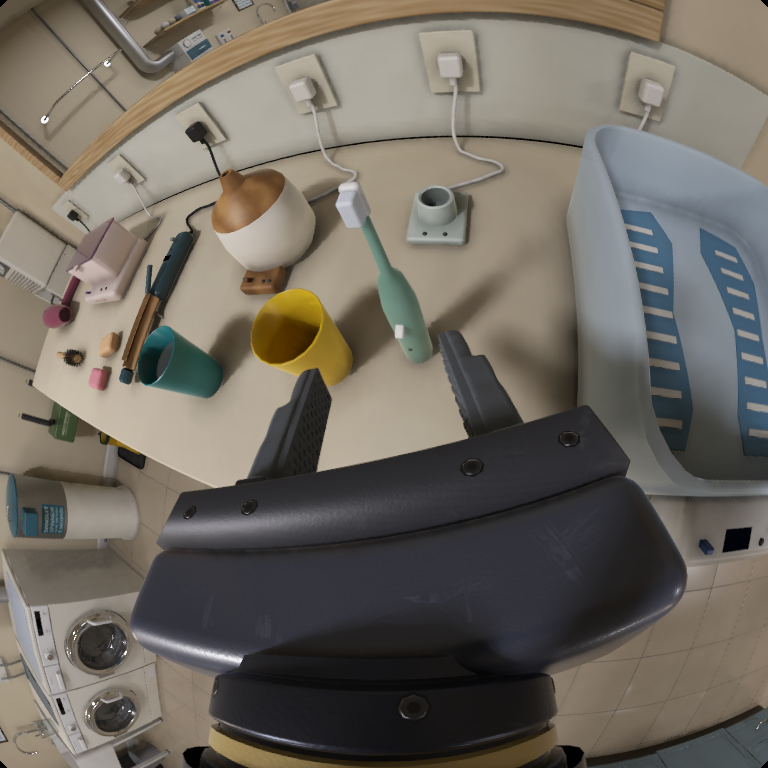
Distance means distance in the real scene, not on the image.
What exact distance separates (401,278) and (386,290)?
0.041 ft

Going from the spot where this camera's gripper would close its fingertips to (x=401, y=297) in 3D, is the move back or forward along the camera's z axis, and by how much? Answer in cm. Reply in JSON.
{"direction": "forward", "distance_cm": 5.4}

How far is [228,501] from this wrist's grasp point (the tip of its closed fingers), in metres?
0.100

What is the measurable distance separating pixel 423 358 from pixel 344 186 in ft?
0.657

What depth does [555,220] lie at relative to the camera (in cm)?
32.7

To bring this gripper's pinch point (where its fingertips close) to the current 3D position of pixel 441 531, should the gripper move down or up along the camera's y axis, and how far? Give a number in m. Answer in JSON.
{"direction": "down", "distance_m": 0.033}

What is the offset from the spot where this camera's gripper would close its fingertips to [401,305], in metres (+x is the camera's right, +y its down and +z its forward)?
(0.013, -0.046, 0.060)

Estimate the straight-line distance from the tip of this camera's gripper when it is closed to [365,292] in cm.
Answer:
22.7

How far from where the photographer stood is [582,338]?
0.265 metres

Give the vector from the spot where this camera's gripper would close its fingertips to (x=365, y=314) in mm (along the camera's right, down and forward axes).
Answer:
(-20, -69, 196)

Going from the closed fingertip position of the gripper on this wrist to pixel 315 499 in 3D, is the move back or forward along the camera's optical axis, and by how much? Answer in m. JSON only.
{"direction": "back", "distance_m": 0.091}

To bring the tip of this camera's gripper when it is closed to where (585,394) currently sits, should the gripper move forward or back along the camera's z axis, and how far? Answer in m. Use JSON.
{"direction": "forward", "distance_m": 0.088}

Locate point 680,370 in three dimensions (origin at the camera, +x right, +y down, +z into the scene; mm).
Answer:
(284, -13, 219)

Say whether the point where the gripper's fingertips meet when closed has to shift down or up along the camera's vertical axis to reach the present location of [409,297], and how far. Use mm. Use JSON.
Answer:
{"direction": "up", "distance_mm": 51}

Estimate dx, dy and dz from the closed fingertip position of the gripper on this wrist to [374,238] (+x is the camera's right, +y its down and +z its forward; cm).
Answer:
(-0.4, -7.0, 0.6)

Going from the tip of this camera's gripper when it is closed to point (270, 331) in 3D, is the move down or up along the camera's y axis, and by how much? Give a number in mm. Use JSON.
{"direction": "up", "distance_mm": 41}

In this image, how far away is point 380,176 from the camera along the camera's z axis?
41.6 cm

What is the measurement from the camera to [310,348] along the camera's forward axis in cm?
24.5

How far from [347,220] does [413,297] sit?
0.093 m

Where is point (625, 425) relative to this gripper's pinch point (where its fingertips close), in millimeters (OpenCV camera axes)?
(152, 34, 7)
